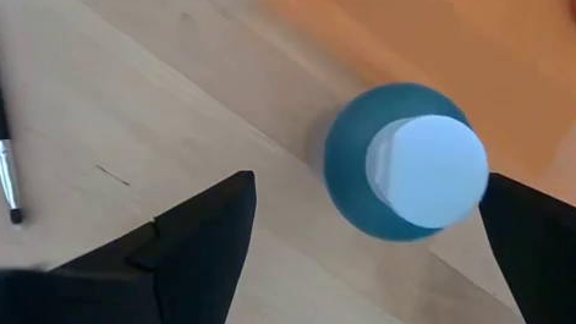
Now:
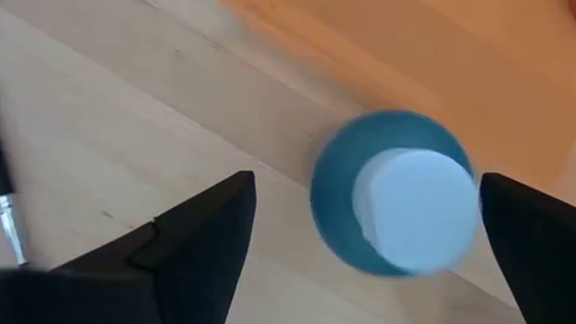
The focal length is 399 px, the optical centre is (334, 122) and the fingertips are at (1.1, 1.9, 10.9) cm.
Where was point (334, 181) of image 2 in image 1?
[344, 150]
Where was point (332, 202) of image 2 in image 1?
[342, 170]
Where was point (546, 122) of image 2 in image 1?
[539, 117]
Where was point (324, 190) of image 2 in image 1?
[333, 158]
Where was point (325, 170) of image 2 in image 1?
[335, 140]
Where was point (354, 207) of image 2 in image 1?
[367, 173]
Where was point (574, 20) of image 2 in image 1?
[574, 22]
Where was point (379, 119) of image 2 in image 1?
[390, 91]
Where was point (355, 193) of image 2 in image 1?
[368, 160]
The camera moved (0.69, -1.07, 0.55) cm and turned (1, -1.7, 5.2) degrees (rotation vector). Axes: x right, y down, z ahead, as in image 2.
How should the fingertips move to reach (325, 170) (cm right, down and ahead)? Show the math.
Match in image 1: (335, 140)
Lens distortion: small
With the camera's turn undone = (335, 140) rotated by (-1, 1.7, -5.2) degrees = (349, 146)
Parallax in x = 349 − 325 = 24 px
Pixels from centre = 349 − 334 = 15 px
Depth = (focal length × move right − pixels from centre × move ahead) ÷ parallax = (399 × 0.69 − 15 × 0.55) ÷ 24 = (275.31 − 8.25) ÷ 24 = 267.06 ÷ 24 = 11.1 cm
Right of the camera = (x − centre x) × depth ÷ focal length = (325 − 334) × 11.1 ÷ 399 = -0.3 cm
Down from the camera = (y − centre y) × depth ÷ focal length = (170 − 122) × 11.1 ÷ 399 = 1.3 cm
Offset = (right, down, depth) − fingertips = (-0.3, 1.3, 11.1) − (1.1, 1.9, 10.9) = (-1.4, -0.6, 0.2) cm
Would closing now pinch that exact spot? yes
